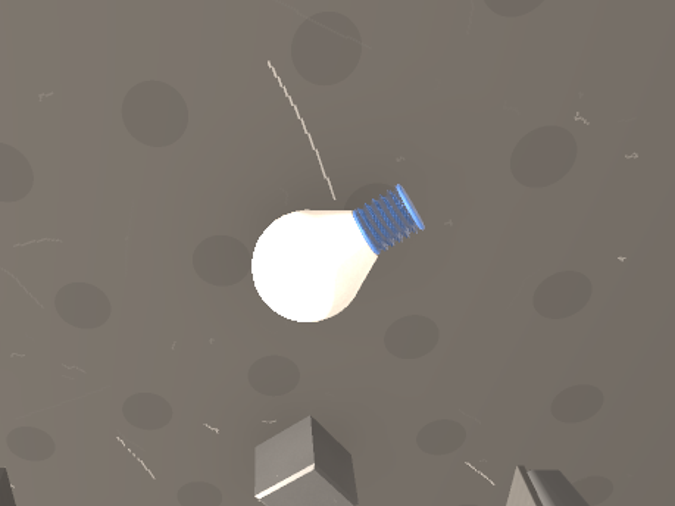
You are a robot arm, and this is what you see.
[request] Shift needed to aim at the bulb @ (327, 255), excluding any forward motion?
[reply] Right 2.1 cm and up 0.3 cm
[request] If the end effector travels 30 cm straight along where it's pointed, does it stop short of the surface at (602, 347)? Write 1 for yes and 0 for no.
[reply] 0
[request] If I wanted my jaws lined up with the cube @ (305, 475), how far would I slide sideways?
[reply] Right 1.8 cm
[request] How far forward along the approach axis does the cube @ (305, 475) sit relative to the gripper's fingertips?
[reply] 10.2 cm
